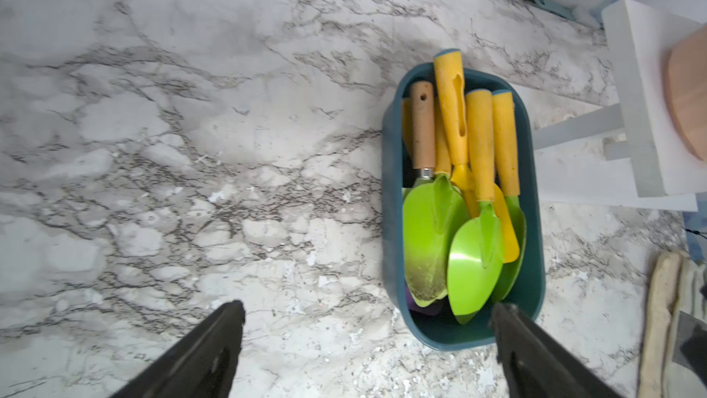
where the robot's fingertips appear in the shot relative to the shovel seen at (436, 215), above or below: below
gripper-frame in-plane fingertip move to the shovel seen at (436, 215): right 6.3 cm, down 5.7 cm
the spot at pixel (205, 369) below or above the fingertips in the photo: below
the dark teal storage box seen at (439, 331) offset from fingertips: right 6.5 cm, down 14.4 cm, forward 8.8 cm
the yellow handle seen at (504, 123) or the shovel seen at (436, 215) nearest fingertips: the shovel
